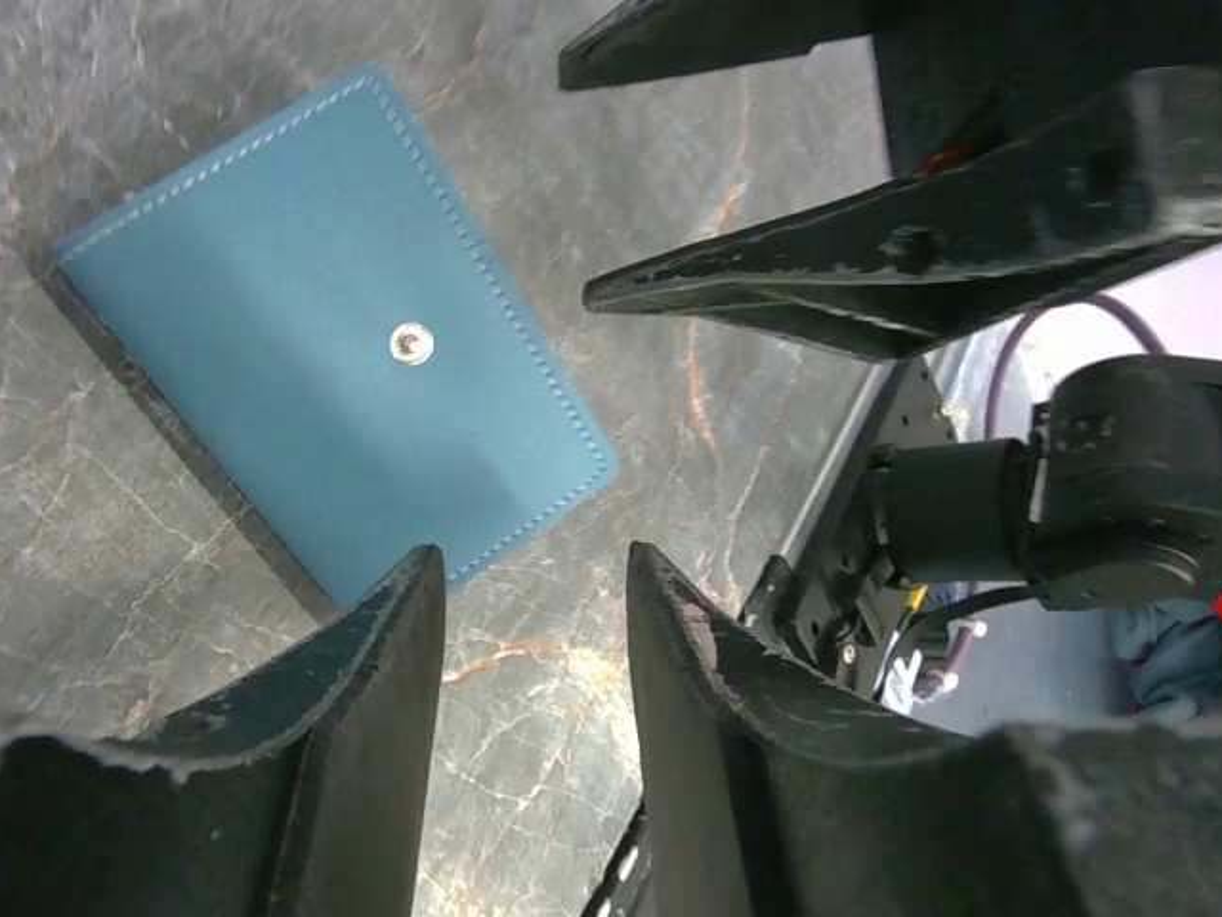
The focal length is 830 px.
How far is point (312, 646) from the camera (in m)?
0.097
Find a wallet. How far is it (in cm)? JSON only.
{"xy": [291, 277], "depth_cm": 17.0}
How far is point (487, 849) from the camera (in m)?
0.224
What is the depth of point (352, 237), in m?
0.172
